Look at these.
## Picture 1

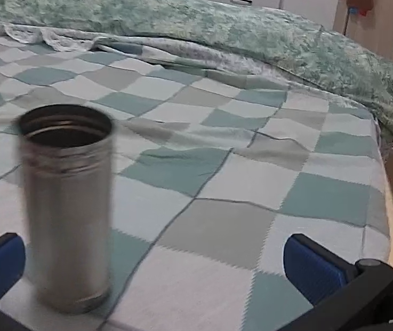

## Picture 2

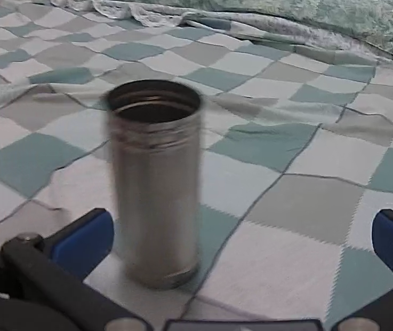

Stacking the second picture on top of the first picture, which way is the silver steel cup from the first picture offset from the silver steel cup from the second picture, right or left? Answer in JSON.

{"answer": "left"}

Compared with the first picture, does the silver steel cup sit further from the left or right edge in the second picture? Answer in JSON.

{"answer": "left"}

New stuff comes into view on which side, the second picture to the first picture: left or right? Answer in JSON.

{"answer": "right"}

